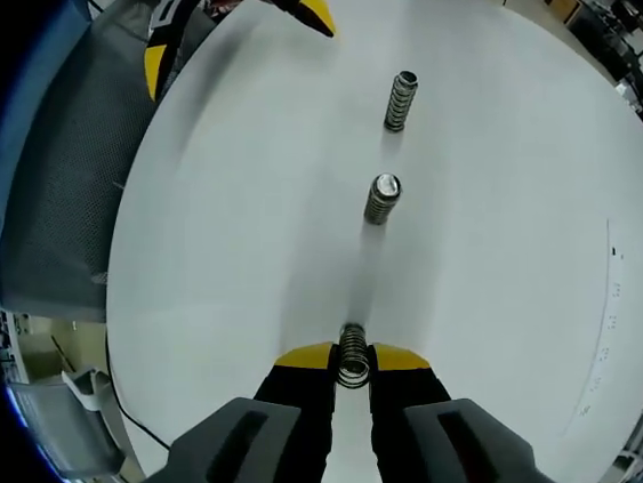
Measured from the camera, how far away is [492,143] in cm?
16.0

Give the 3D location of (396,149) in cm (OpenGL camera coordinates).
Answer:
(5.6, 7.1, -16.8)

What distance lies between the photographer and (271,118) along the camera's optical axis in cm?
18.4

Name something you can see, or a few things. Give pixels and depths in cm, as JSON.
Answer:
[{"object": "grey coiled spring", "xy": [352, 365], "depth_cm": 10.1}]

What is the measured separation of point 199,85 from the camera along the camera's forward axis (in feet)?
0.67

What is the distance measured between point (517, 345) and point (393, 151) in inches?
7.45

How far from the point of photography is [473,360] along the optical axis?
140 millimetres

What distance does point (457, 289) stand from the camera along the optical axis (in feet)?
0.49

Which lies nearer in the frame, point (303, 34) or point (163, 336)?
point (163, 336)

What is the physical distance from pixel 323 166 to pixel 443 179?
9.1 centimetres

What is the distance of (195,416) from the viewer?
0.513ft

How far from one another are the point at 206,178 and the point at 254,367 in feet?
0.50

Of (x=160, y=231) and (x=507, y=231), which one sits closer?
(x=507, y=231)

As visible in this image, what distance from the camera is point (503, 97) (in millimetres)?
165

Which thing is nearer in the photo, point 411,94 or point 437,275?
point 411,94

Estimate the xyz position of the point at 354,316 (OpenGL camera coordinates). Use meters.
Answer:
(0.021, -0.050, -0.155)

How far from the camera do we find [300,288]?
162mm

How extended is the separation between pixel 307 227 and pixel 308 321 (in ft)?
0.21
